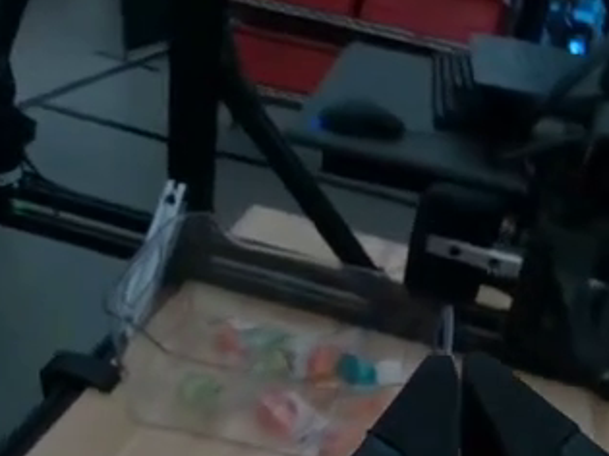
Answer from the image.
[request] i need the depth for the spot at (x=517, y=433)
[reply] That's 0.071 m.
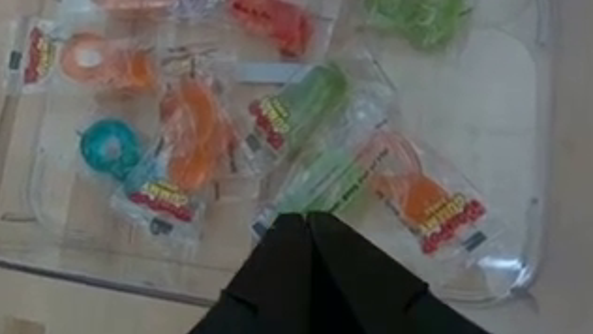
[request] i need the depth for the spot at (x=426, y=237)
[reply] That's 0.247 m.
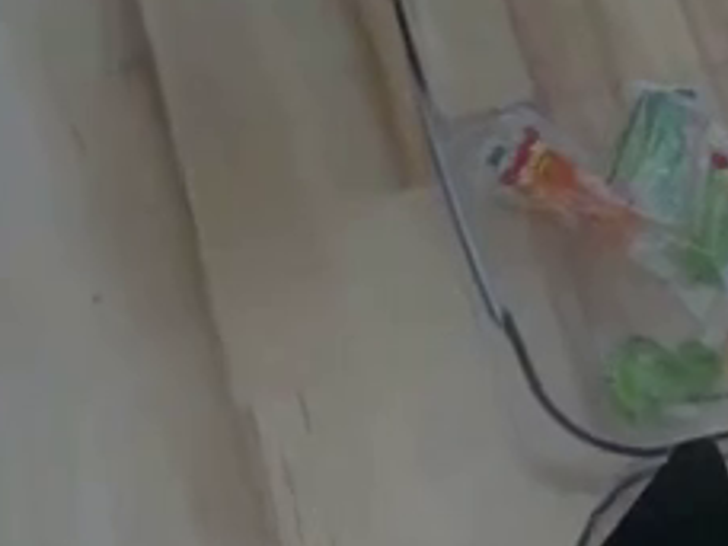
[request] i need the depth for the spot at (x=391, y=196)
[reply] That's 0.391 m.
